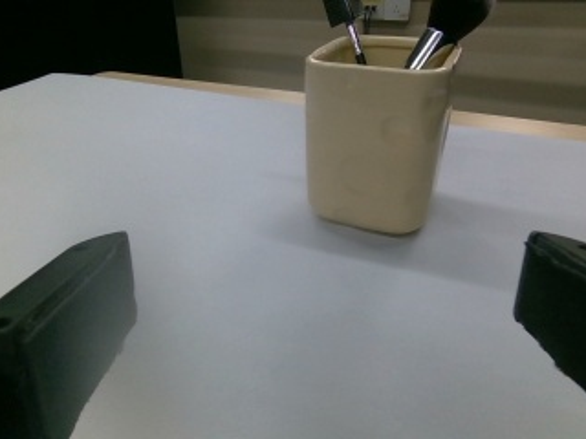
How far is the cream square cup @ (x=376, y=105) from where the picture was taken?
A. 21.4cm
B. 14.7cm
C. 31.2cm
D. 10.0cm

A.

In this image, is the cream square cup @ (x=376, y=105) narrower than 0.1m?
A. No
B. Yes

B.

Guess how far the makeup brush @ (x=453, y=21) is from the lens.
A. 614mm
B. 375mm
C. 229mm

C.

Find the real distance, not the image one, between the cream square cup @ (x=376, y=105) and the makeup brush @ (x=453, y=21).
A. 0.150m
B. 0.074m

B.

